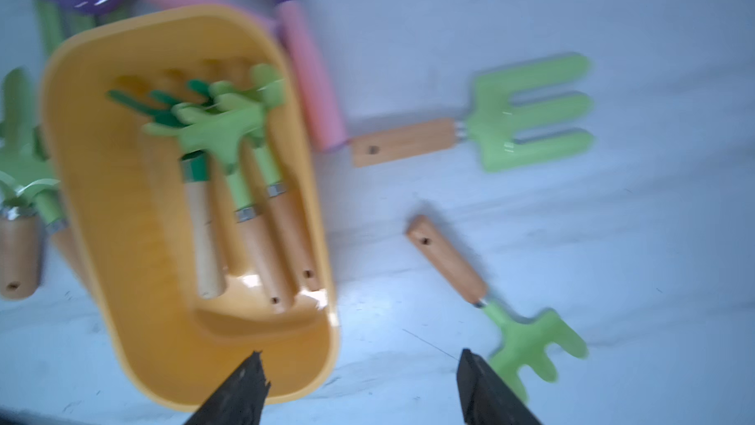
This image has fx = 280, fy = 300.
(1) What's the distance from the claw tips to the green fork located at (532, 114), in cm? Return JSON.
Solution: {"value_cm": 21.5}
